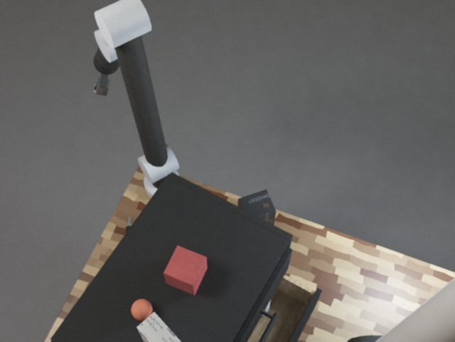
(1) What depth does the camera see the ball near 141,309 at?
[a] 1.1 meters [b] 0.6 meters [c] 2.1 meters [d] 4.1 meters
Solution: a
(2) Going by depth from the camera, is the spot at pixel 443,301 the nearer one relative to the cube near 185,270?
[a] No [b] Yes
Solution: b
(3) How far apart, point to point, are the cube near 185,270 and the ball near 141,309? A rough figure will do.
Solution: 0.1 meters
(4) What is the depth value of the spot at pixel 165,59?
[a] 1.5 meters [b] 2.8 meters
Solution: b
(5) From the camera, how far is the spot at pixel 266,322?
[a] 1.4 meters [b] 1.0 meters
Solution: a
